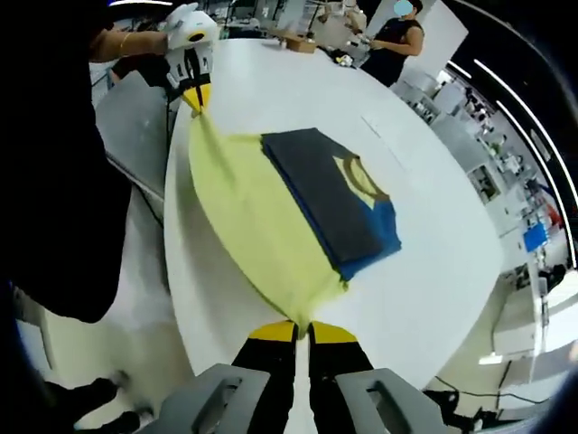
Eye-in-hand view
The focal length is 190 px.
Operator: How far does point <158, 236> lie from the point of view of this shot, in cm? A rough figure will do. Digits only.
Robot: 30
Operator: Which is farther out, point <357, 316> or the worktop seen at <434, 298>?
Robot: worktop seen at <434, 298>
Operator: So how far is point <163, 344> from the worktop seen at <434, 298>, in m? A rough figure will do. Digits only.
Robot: 0.55
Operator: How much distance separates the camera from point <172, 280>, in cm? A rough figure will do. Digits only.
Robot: 22
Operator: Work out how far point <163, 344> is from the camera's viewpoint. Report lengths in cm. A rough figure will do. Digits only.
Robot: 25
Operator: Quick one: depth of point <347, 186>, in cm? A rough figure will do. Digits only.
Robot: 36
